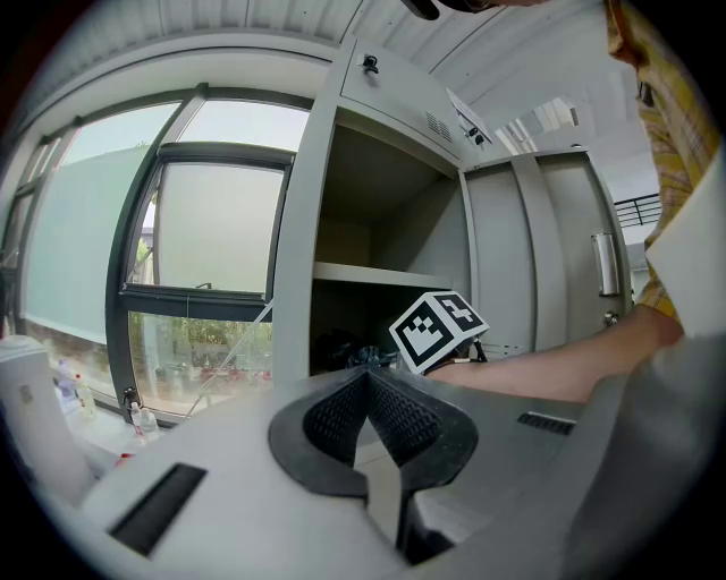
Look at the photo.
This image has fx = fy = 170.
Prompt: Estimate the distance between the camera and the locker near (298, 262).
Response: 14.0 cm

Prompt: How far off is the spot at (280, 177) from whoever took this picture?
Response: 85.9 cm

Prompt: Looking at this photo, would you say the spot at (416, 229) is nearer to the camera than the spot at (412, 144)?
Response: no

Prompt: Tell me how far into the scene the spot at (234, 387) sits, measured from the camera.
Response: 86.4 cm

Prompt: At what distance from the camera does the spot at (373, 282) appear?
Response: 23.5 cm

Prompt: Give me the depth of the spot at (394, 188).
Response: 38.1 cm

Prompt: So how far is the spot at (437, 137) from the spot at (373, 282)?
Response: 31.5 cm

